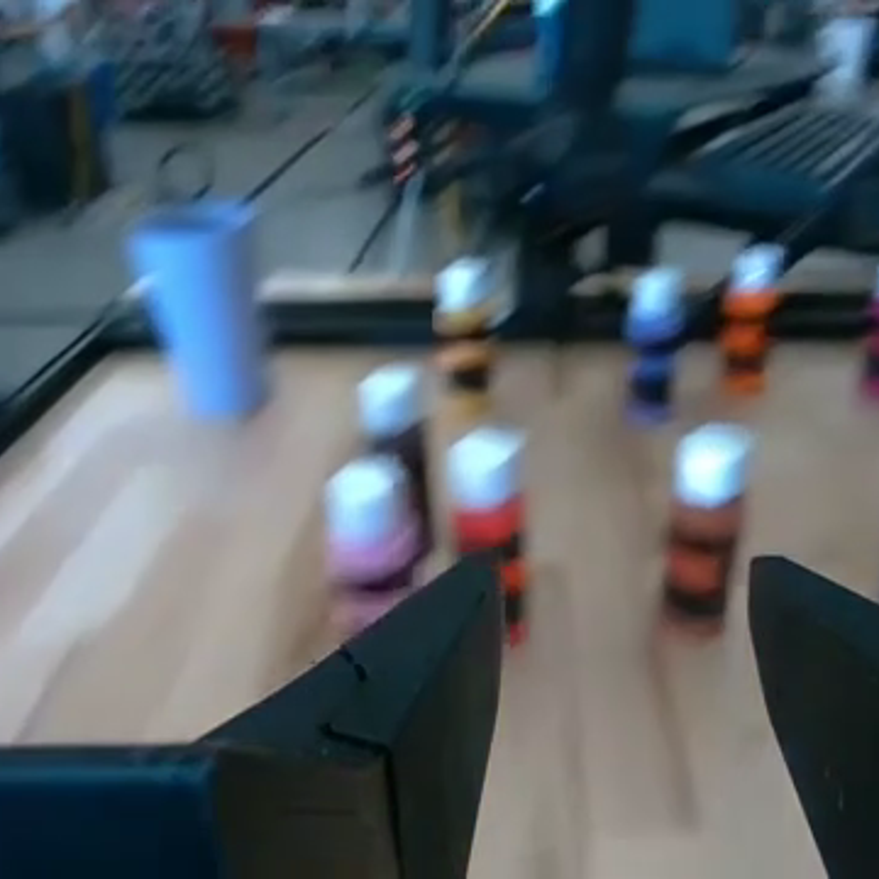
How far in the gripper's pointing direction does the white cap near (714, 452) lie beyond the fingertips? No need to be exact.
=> 0.21 meters ahead.
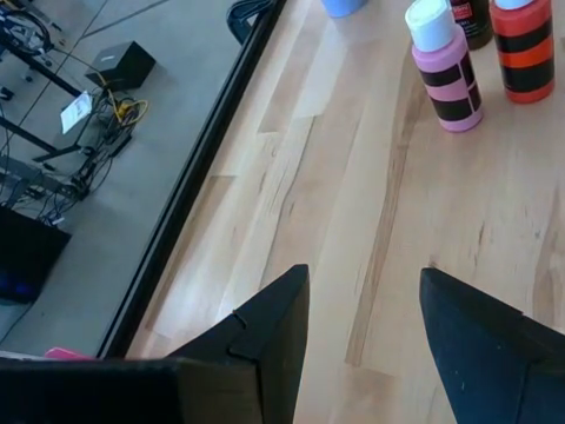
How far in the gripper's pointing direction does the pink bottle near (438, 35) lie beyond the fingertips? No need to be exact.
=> 0.15 meters ahead.
